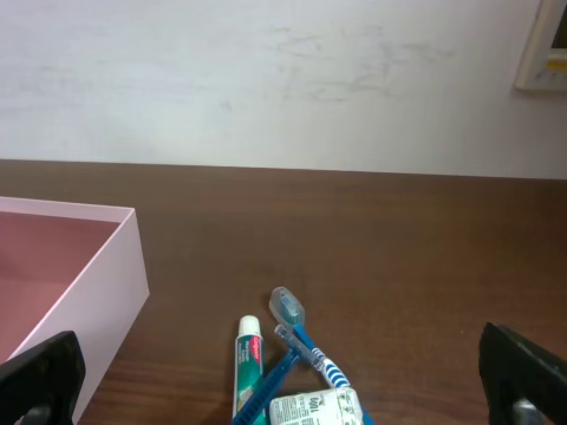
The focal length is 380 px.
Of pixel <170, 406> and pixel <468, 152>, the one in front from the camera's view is pixel <170, 406>.
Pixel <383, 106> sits 584 millimeters from the camera.
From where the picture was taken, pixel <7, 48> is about 533 millimeters away.
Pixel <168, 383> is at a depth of 273 millimeters.
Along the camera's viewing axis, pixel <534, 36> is 530 millimeters out.
